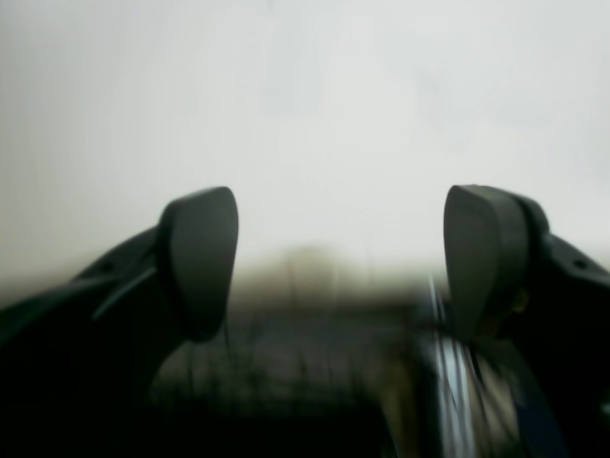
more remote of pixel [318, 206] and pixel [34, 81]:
Pixel [34, 81]
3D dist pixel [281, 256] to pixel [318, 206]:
3 centimetres
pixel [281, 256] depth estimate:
18 centimetres
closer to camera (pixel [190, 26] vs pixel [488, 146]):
Pixel [488, 146]
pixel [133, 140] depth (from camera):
20 centimetres
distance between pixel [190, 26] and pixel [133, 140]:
7 centimetres
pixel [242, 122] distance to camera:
19 centimetres
